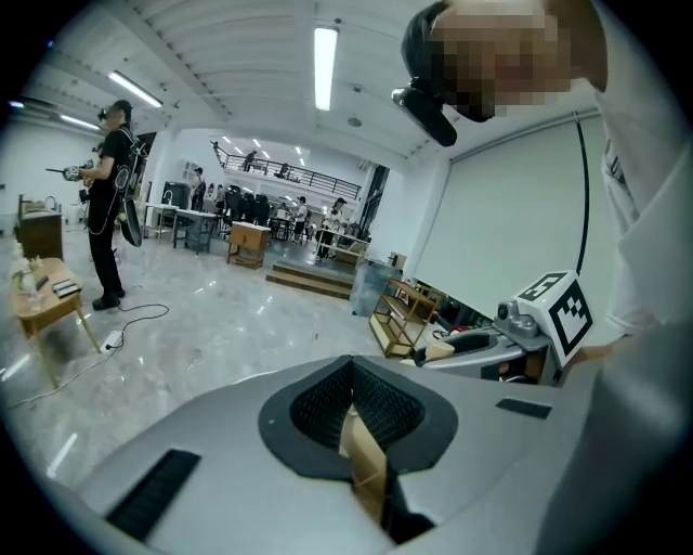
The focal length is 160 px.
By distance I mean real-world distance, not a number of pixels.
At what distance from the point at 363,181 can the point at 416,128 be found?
276.6 cm

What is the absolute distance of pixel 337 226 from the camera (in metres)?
3.396

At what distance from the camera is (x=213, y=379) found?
0.728 meters

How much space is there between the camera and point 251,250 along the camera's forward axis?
9.459ft

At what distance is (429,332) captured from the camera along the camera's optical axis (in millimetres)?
1490

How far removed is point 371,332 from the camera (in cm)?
193.7

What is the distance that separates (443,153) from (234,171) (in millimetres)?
5571

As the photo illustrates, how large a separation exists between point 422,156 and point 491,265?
212.5 cm

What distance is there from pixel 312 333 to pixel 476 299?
5.245 feet

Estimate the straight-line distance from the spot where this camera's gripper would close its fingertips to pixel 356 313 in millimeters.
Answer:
2200

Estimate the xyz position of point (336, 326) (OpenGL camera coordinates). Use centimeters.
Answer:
(-12.7, -59.7, -183.3)

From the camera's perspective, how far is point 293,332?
1493 mm

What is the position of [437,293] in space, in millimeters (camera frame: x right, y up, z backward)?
(819, -164, -1364)

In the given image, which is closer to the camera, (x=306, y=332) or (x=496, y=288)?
(x=496, y=288)

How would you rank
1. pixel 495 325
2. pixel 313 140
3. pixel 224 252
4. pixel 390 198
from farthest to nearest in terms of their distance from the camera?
pixel 390 198 → pixel 224 252 → pixel 313 140 → pixel 495 325

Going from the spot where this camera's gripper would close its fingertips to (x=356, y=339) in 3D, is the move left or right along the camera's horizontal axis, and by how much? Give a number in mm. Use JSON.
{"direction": "right", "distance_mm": 95}

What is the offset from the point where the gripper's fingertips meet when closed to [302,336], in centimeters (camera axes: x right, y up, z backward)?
(-43.2, -53.3, -136.5)

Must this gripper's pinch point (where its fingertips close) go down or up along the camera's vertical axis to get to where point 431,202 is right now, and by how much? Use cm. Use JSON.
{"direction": "up", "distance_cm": 104.6}

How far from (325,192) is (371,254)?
2458mm

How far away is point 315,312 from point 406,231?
1791mm

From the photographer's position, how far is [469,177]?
59.36 inches

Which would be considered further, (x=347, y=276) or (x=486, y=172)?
(x=347, y=276)

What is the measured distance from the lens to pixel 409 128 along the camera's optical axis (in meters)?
1.861

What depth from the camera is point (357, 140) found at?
255.4 cm

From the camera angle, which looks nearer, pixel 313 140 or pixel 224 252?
pixel 313 140

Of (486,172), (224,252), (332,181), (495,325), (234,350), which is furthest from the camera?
(332,181)

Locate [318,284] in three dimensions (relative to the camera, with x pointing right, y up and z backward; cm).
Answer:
(-49.1, -16.5, -280.7)
